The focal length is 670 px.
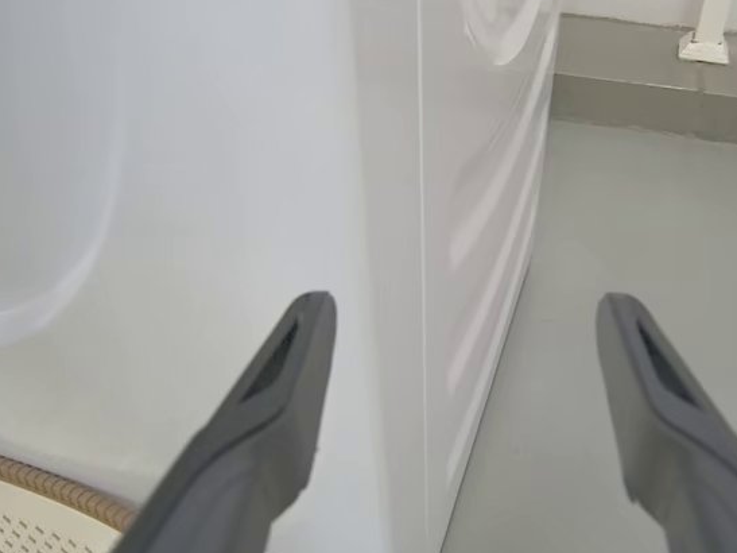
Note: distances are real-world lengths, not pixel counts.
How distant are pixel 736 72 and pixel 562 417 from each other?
2.340ft

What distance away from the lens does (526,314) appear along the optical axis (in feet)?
2.27

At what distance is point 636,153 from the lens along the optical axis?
936 millimetres

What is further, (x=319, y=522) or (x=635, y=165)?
(x=635, y=165)

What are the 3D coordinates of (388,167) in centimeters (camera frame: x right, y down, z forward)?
(0.6, -3.4, 20.9)

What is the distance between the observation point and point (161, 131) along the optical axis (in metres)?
0.21

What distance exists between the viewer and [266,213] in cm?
21.4

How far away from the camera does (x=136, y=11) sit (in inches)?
7.26

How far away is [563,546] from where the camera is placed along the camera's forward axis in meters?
0.50

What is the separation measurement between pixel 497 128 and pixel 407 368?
16.8 centimetres

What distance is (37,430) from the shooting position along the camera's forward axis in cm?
38.4

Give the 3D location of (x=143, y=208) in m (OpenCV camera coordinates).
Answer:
(-0.076, -0.023, 0.234)

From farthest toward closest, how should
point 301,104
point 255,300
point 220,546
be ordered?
point 255,300 > point 301,104 > point 220,546

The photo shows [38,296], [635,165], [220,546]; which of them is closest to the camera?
[220,546]

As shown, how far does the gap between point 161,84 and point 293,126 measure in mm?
41

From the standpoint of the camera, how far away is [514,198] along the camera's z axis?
1.691 ft

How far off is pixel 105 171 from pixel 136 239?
0.03 metres

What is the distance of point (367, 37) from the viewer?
0.17 metres

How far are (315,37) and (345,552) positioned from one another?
0.28 m

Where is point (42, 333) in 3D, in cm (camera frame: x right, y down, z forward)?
(-14.5, 2.5, 31.2)

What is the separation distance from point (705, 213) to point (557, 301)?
0.28 metres

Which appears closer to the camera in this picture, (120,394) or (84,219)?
(84,219)

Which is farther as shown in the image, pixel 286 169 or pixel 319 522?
pixel 319 522
